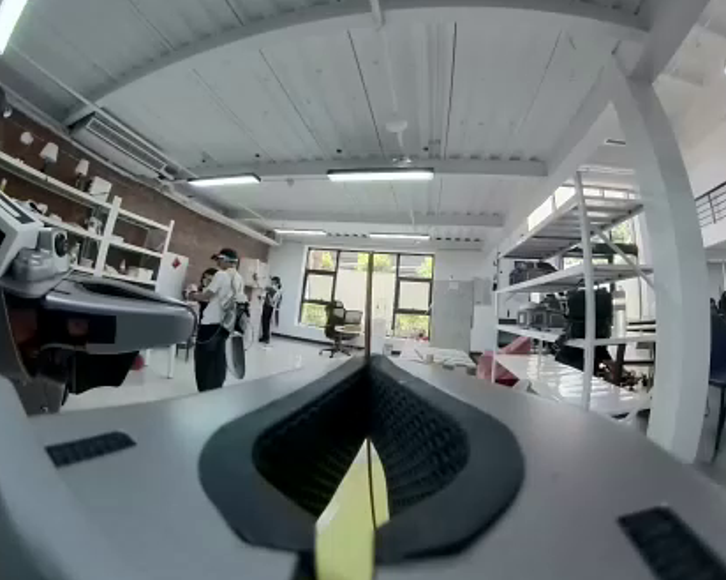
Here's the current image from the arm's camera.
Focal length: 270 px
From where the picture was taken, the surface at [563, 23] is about 0.78 metres away.
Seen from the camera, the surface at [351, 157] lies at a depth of 3.03 metres.
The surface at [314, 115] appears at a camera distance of 2.26 metres.
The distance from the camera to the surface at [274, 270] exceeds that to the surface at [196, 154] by 2.31 metres.
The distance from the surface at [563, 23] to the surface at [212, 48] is 2.29 metres.
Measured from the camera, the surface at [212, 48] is 1.25 metres away.
